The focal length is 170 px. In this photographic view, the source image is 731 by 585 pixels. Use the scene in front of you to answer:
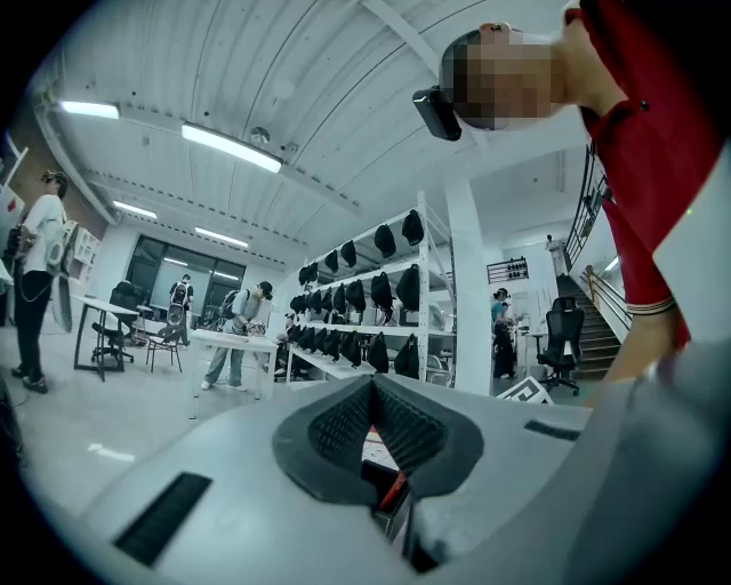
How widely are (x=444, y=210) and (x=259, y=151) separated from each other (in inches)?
104.63

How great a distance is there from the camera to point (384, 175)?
2031mm

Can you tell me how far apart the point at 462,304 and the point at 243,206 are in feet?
12.374

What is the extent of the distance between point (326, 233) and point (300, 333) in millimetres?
2384

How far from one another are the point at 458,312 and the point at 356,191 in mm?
2159

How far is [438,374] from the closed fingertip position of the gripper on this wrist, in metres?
1.142

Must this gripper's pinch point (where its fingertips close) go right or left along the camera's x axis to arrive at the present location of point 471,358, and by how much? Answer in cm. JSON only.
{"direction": "right", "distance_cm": 78.1}

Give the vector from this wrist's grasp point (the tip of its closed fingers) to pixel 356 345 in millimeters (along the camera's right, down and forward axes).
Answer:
(-81, 344, 1105)

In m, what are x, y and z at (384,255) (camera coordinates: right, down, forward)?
(0.135, -0.277, 1.328)

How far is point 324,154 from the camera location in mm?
1759

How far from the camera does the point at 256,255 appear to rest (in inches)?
177.09

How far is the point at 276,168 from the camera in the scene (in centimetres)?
152.8

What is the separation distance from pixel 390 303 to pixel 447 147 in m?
1.877

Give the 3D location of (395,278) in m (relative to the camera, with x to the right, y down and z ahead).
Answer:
(0.217, -0.095, 1.296)

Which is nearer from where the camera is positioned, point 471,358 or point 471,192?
point 471,358

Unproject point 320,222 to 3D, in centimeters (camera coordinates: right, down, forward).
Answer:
(-91.2, -134.2, 318.8)

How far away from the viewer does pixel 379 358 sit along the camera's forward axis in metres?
1.013

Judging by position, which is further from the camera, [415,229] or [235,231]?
[235,231]

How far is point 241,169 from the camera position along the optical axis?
6.094 feet

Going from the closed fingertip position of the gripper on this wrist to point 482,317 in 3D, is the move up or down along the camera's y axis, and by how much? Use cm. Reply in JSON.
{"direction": "down", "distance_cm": 15.0}

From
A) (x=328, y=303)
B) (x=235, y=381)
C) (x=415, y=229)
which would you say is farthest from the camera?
(x=235, y=381)

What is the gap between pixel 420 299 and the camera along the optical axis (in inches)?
38.97

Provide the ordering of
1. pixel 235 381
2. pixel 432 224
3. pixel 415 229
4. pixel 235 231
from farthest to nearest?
pixel 235 231 > pixel 235 381 > pixel 432 224 > pixel 415 229

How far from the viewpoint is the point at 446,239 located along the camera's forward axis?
1487 millimetres

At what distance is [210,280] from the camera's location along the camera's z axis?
12.498ft

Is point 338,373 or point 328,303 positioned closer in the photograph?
point 338,373

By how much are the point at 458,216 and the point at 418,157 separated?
3.131 feet
